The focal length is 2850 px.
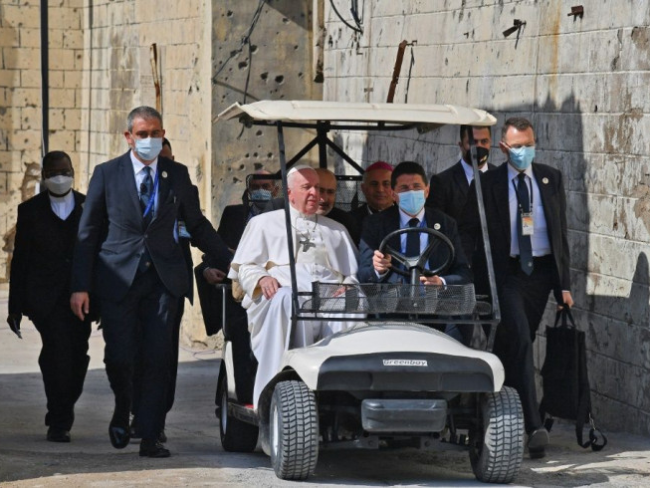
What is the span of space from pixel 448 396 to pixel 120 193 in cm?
256

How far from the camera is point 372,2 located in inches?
944

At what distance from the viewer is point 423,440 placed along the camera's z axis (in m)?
12.2

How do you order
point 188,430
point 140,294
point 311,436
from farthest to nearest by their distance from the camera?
1. point 188,430
2. point 140,294
3. point 311,436

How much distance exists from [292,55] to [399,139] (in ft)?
11.2

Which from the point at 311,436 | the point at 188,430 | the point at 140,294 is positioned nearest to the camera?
the point at 311,436

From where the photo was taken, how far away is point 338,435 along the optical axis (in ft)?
41.4

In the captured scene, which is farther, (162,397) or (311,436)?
(162,397)

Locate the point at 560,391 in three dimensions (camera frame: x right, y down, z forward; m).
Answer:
(1.17, 0.74, 14.21)

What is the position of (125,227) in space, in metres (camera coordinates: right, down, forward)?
(-0.98, -0.08, 14.11)

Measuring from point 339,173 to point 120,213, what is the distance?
1122cm

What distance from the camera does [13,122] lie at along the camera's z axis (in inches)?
1315

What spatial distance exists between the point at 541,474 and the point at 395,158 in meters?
10.1

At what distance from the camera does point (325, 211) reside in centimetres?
1476

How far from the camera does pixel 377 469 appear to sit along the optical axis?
13375 mm

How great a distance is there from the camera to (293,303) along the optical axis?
12.5 metres

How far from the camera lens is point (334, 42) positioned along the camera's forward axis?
84.3ft

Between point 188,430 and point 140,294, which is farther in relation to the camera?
point 188,430

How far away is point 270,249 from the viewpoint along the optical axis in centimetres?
1378

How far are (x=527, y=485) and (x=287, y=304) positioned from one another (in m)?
1.51

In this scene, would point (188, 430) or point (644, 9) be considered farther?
point (188, 430)

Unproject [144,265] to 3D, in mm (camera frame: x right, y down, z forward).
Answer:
(-883, 105, 13991)

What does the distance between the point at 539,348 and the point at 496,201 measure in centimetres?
282
